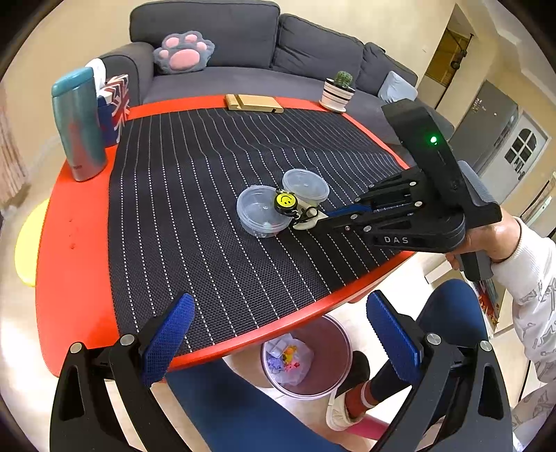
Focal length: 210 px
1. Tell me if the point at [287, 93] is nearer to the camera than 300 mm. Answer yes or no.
no
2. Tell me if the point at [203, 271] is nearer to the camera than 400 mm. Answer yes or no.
yes
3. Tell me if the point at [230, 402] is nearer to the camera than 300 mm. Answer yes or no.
yes
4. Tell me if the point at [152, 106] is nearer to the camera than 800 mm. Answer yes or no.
yes
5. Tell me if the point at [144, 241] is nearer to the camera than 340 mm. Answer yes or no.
yes
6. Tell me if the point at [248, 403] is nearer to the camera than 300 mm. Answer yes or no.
yes
